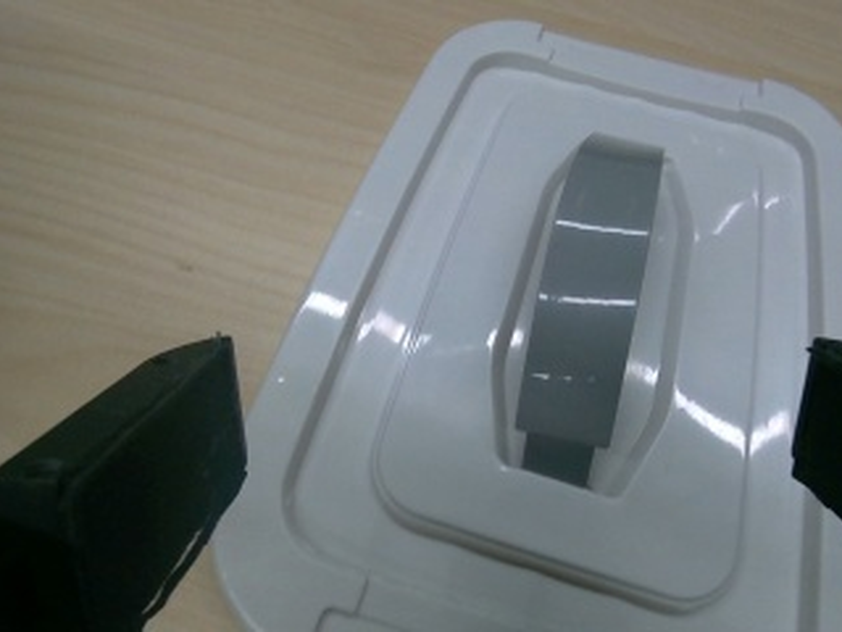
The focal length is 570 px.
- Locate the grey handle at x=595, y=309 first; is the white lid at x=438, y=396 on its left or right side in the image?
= left
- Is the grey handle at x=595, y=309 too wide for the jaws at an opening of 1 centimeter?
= yes
